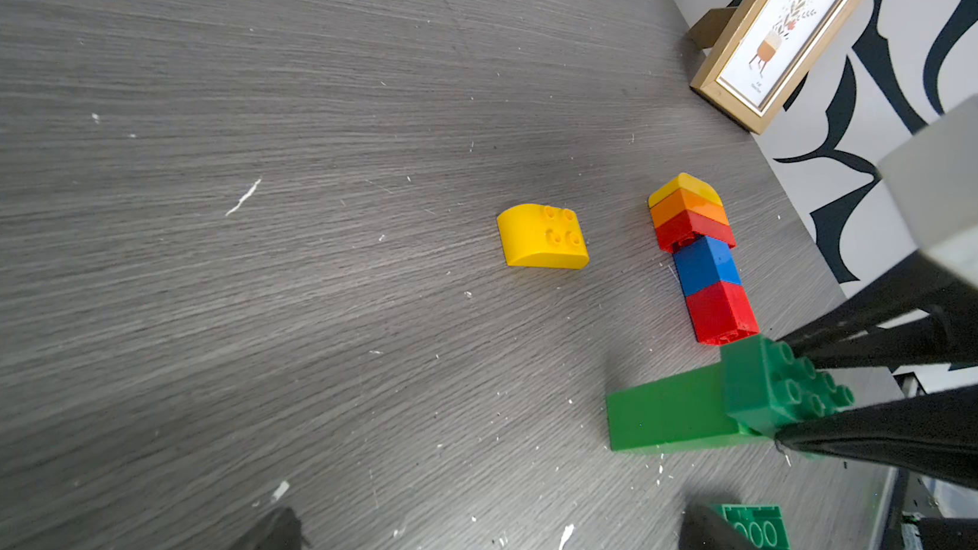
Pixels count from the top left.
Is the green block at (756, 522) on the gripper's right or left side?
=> right
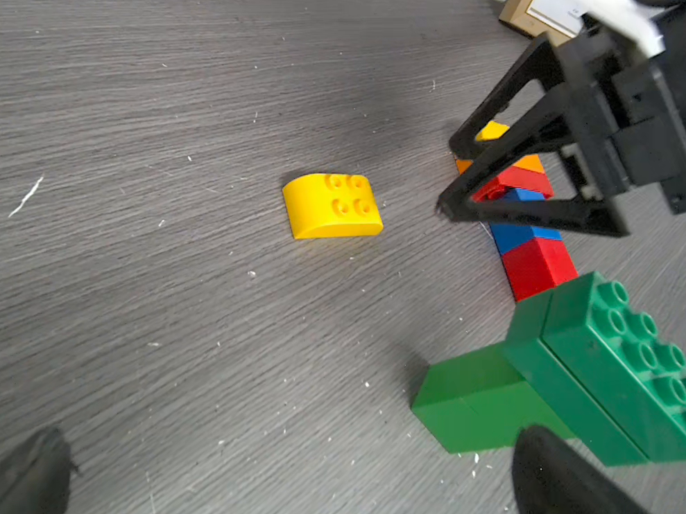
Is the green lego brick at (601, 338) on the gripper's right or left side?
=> right
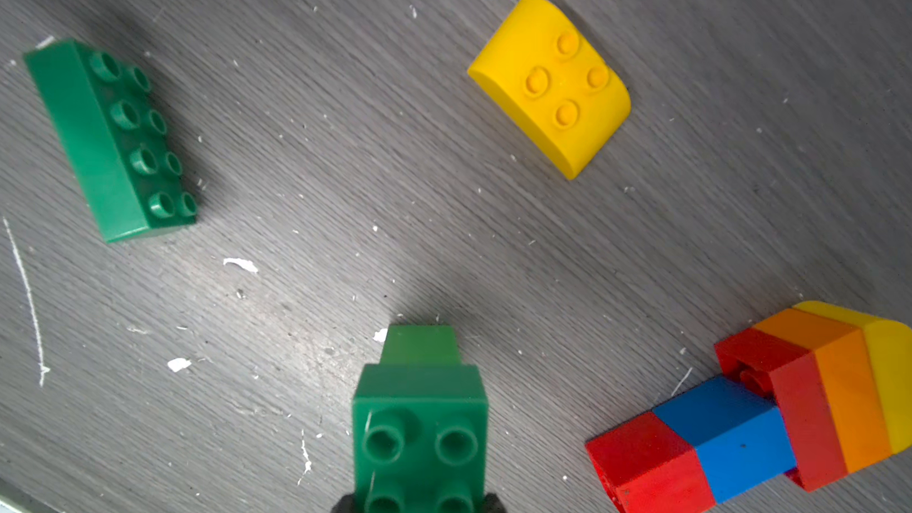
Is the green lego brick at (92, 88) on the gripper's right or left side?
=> left
